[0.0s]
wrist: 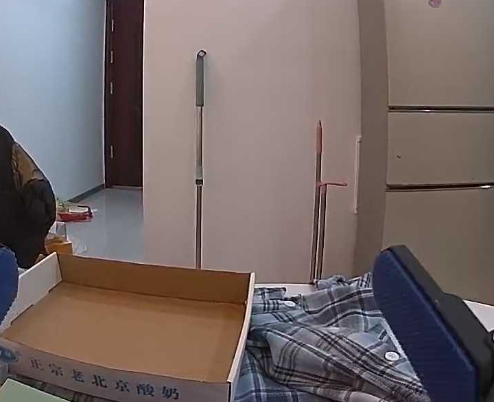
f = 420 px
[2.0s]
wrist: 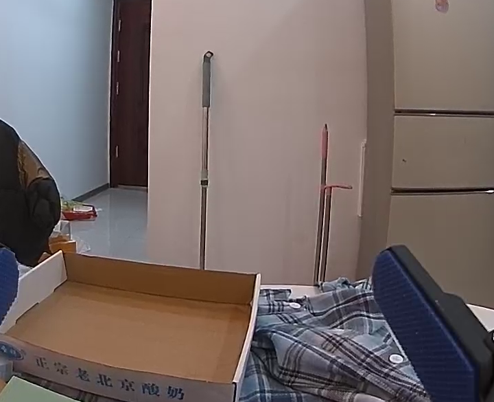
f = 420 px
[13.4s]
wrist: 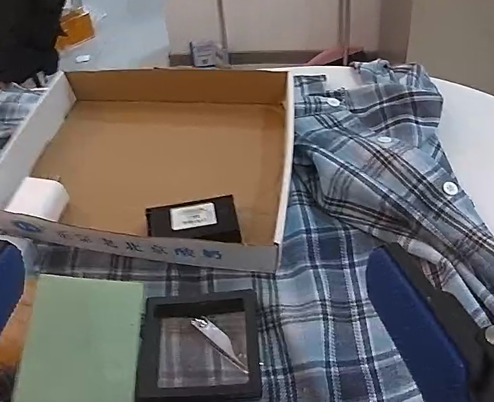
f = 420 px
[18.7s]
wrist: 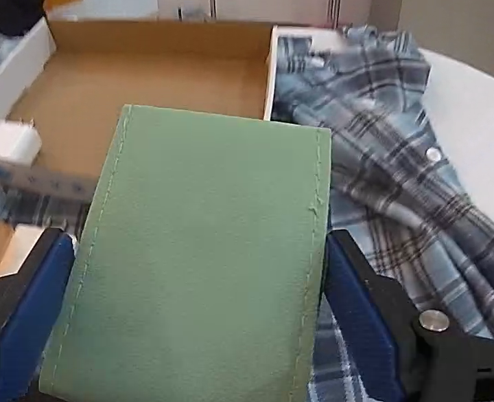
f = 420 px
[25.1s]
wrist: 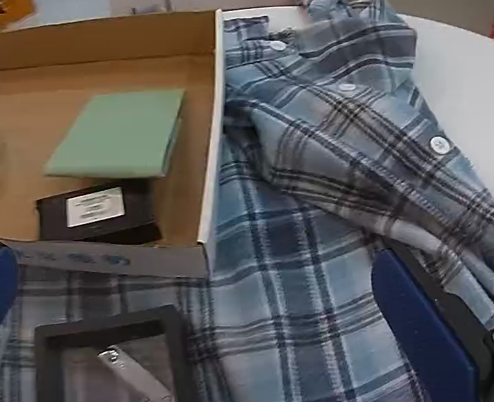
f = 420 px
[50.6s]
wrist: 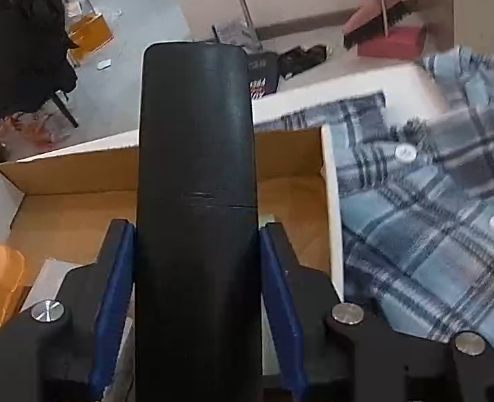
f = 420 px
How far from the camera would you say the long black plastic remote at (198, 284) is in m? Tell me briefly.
Roughly 0.11 m.
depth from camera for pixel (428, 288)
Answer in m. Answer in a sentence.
The camera is 0.18 m from pixel (428, 288).
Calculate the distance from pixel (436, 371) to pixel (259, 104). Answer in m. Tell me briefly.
Looks like 0.26 m.
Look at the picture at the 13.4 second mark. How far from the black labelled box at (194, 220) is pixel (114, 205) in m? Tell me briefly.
Close to 0.08 m.
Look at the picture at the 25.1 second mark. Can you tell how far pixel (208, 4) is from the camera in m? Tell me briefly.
Close to 1.61 m.
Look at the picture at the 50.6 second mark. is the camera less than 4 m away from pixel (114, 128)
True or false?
true
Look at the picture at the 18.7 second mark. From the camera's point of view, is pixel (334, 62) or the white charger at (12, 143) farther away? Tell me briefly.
Pixel (334, 62), by depth.
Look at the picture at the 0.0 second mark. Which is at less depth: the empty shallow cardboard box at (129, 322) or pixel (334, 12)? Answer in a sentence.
The empty shallow cardboard box at (129, 322) is in front.
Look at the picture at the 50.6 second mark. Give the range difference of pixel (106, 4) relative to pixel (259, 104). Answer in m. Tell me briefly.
2.15 m behind.
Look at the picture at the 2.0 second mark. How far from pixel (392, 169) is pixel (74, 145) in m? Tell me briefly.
~3.22 m
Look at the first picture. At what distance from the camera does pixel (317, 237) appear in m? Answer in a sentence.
It's about 1.61 m away.
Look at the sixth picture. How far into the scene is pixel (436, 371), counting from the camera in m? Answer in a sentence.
That's 0.07 m.
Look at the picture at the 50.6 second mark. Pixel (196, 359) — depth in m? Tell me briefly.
0.11 m.
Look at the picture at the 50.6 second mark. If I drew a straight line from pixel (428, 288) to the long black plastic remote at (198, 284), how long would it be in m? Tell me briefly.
Roughly 0.12 m.
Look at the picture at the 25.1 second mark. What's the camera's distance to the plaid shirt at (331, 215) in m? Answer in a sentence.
I'd estimate 0.23 m.
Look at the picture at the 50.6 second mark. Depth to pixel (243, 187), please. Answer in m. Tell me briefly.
0.12 m, roughly.
